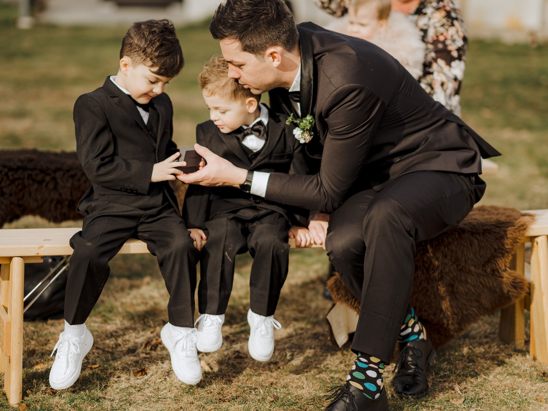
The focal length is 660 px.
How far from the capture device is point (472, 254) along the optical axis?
11.6ft

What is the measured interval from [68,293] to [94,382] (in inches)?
21.3

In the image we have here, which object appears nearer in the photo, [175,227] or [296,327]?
[175,227]

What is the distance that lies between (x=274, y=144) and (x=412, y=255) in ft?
3.04

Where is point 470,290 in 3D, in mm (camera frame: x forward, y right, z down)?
(3539, 1036, 450)

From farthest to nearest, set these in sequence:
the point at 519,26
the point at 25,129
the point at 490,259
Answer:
the point at 519,26 → the point at 25,129 → the point at 490,259

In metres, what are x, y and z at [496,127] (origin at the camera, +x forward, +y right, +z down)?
(9.47, 3.15, -1.10)

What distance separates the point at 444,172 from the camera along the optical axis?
331 centimetres

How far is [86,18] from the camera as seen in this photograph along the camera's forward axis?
54.1 ft

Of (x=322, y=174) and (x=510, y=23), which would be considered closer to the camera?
(x=322, y=174)

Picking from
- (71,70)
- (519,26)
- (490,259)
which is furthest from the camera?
(519,26)

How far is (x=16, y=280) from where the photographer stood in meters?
3.04

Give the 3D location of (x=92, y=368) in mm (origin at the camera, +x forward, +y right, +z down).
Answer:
(3445, -949, 855)

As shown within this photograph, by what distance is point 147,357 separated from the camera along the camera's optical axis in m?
3.62

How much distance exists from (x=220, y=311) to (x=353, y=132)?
1.08 metres

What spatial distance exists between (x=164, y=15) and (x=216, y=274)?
14497mm

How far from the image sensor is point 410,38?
3.99m

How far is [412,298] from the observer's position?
350 centimetres

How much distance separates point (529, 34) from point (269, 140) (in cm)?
1230

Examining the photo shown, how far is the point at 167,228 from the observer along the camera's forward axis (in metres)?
3.23

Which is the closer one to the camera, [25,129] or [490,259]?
[490,259]

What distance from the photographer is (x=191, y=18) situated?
16.4 metres

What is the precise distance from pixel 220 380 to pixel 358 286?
0.88 meters
